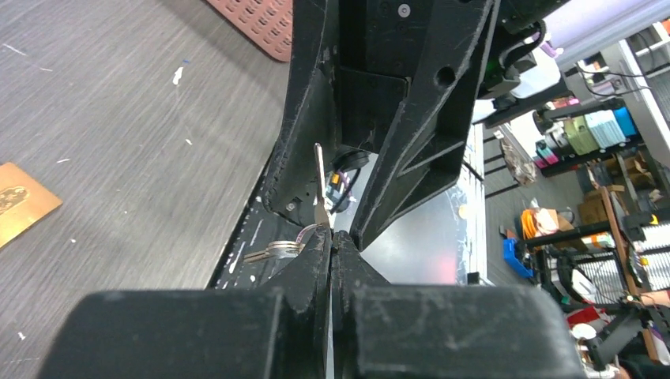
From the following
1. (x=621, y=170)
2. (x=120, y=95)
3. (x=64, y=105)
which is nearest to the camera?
(x=64, y=105)

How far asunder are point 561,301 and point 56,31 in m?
3.792

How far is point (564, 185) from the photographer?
191.73 inches

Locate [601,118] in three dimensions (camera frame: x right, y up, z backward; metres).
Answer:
(3.031, 0.837, -3.832)

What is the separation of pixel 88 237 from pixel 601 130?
4.854m

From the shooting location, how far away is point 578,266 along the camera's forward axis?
128.07 inches

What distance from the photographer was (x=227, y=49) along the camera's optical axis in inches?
19.39

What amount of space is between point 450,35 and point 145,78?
1.244ft

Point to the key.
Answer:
[318,185]

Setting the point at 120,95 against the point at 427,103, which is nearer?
the point at 427,103

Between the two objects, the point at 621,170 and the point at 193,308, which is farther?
the point at 621,170

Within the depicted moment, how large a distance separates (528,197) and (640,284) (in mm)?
1732

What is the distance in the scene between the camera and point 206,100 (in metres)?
0.440

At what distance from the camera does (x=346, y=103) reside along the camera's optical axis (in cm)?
19.2

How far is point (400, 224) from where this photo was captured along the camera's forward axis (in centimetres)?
63.9

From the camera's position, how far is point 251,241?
42.1cm

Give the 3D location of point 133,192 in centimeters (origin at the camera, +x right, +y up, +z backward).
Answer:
(-20.5, -0.1, -34.7)

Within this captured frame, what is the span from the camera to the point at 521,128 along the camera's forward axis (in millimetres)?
1251
